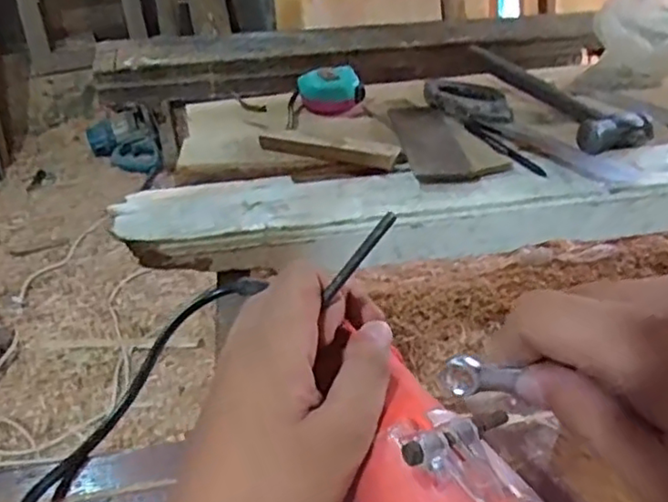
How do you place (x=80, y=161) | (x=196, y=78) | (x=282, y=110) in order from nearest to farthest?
(x=282, y=110), (x=196, y=78), (x=80, y=161)

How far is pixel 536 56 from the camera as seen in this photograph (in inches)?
43.61

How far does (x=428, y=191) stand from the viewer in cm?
64.3

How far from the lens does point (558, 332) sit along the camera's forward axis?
0.233 m

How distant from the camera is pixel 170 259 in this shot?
57.5 centimetres

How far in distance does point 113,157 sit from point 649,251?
1340 millimetres

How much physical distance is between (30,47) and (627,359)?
2.051 meters

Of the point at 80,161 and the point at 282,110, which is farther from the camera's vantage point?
the point at 80,161

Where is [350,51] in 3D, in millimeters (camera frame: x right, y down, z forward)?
(26, -313, 1027)

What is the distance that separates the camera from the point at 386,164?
2.239ft

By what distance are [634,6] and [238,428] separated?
0.903m

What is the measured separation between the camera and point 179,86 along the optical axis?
99.2 cm

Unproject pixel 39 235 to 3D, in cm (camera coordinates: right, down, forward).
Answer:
(-70.7, -3.6, 157.0)

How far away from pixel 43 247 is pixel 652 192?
1.341 metres

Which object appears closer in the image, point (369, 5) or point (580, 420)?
point (580, 420)

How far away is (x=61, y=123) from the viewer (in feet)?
6.414

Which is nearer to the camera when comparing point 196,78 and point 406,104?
point 406,104

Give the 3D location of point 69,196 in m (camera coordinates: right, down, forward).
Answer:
(-0.684, -0.140, 1.692)

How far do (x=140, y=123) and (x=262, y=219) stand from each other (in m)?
1.343

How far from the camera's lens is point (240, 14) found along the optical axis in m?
1.924

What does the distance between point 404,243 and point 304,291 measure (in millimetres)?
329

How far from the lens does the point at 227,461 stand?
0.254m

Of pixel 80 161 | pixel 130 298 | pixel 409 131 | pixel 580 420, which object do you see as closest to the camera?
pixel 580 420
